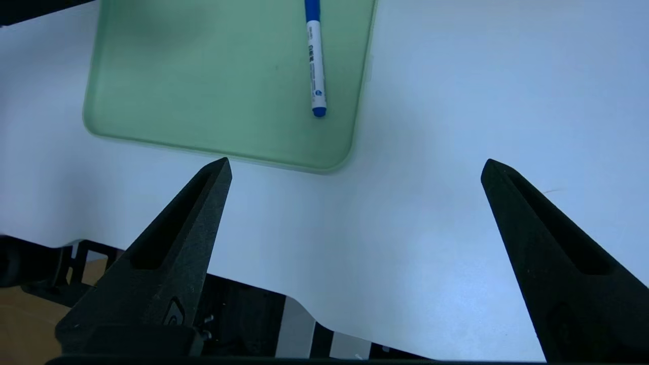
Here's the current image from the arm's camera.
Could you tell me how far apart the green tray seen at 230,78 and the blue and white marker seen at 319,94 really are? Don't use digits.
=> One hundred twenty-four millimetres.
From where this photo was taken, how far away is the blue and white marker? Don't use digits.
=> Three hundred sixty-one millimetres.
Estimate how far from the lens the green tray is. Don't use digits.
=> Four hundred six millimetres.
